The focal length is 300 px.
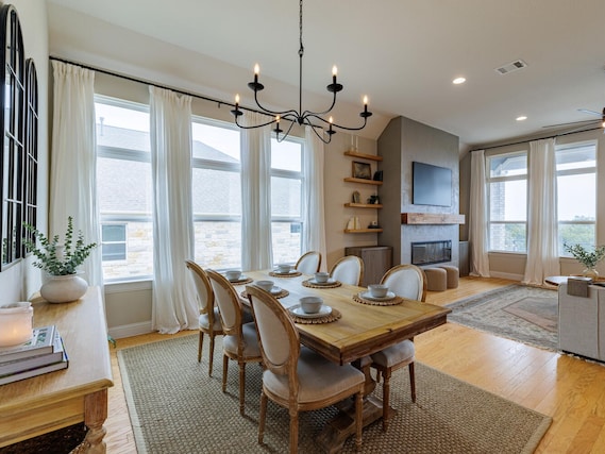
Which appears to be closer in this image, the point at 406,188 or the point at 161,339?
the point at 161,339

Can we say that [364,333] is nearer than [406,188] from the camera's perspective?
Yes

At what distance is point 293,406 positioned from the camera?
4.67ft

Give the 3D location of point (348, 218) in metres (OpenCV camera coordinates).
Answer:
(0.81, -0.15, 5.15)

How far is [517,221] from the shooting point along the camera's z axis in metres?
6.39

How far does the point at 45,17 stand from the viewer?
8.42 feet

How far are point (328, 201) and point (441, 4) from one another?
2923 mm

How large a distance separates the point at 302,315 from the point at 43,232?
2507 millimetres

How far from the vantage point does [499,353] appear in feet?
9.14

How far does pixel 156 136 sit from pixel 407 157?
399 centimetres

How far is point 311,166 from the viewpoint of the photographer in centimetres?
449

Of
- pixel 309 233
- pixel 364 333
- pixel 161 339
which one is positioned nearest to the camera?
pixel 364 333

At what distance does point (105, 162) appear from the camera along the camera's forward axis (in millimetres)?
3226

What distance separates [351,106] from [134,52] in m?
2.97

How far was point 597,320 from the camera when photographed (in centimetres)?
252

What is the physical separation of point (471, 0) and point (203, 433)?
145 inches

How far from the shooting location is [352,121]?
16.4 feet

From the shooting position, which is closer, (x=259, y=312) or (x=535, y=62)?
(x=259, y=312)

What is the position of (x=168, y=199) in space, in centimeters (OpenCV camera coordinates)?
(-149, -31, 339)

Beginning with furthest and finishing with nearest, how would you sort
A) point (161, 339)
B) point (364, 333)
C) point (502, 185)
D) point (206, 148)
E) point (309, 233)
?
point (502, 185)
point (309, 233)
point (206, 148)
point (161, 339)
point (364, 333)

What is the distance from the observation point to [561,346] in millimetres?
2757

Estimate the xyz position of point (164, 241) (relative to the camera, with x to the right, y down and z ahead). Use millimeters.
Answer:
(-1531, 165, 3378)

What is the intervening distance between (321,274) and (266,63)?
2.57 m
